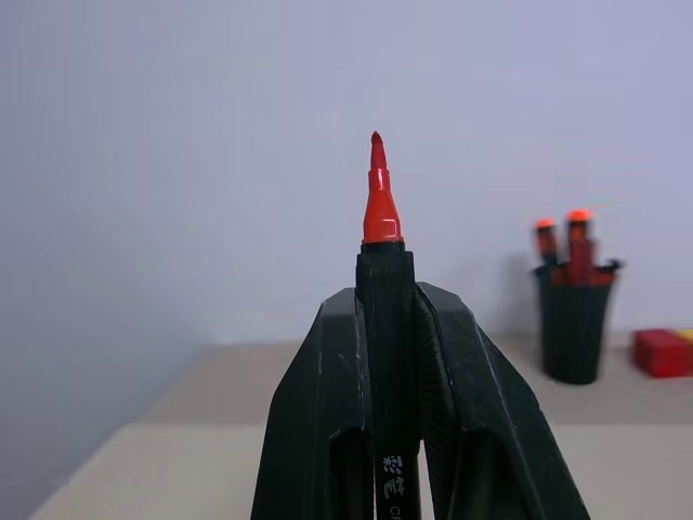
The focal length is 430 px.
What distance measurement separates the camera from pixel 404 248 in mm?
95

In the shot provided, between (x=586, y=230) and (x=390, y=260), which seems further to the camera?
(x=586, y=230)

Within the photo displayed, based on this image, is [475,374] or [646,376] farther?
[646,376]

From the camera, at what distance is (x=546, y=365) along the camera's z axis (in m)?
0.500

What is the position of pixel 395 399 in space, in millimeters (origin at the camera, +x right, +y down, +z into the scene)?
(10, 28, 88)

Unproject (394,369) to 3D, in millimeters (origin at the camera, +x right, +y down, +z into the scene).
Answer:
(10, 23, 89)

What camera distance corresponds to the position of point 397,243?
94 mm

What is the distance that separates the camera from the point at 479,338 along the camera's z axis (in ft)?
0.236

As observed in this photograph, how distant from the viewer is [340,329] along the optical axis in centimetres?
7.5

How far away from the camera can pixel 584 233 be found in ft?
1.479

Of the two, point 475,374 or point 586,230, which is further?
point 586,230

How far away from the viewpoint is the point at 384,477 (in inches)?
3.41

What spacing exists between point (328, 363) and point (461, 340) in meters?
0.022

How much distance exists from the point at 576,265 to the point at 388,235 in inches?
16.59

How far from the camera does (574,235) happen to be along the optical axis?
450 millimetres

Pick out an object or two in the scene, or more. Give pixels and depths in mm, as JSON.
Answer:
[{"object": "red marker", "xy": [380, 207], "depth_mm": 98}]
